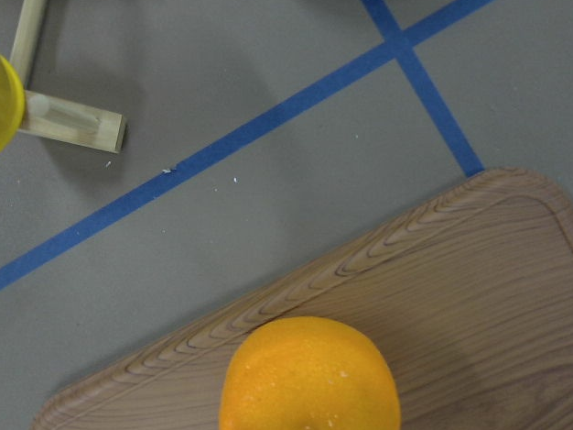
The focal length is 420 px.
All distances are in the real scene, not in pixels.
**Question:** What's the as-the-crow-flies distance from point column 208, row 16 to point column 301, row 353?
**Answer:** Around 173 millimetres.

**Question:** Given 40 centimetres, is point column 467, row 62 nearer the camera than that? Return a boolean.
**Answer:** true

